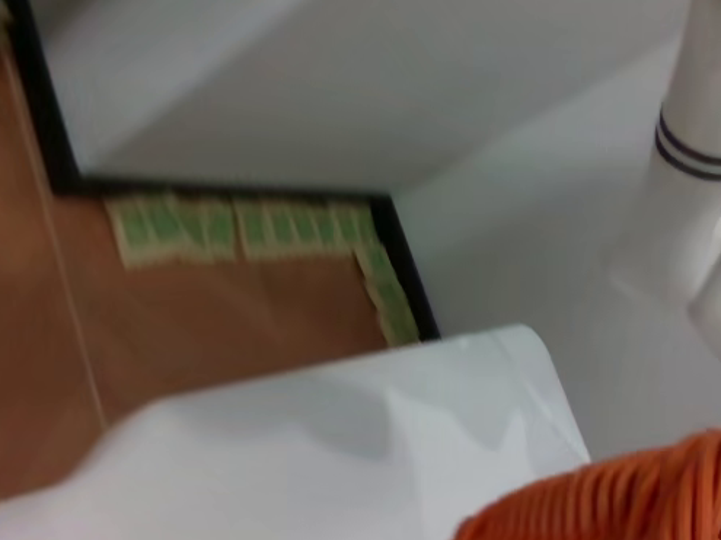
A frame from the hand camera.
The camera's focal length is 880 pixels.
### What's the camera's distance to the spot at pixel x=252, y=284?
approx. 165.0 cm

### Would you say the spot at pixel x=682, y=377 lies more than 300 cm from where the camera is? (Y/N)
N

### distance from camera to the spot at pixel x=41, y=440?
approx. 122.4 cm

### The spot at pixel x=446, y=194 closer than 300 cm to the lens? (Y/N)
Y

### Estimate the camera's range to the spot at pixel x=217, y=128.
approx. 140.1 cm

